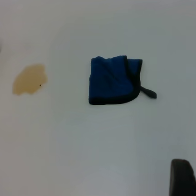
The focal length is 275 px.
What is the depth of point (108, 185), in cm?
45.9
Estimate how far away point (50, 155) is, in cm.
49.7
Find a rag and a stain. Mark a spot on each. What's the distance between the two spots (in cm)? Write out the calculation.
Rag: at (114, 80), depth: about 57.8 cm
Stain: at (29, 79), depth: about 59.9 cm
Offset in the image plane: about 18.4 cm
Depth offset = 59.9 - 57.8 = 2.1 cm
Total distance = sqrt(offset in the image plane^2 + depth offset^2) = sqrt(18.4^2 + 2.1^2) = 18.5 cm
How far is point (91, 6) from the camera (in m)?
0.73
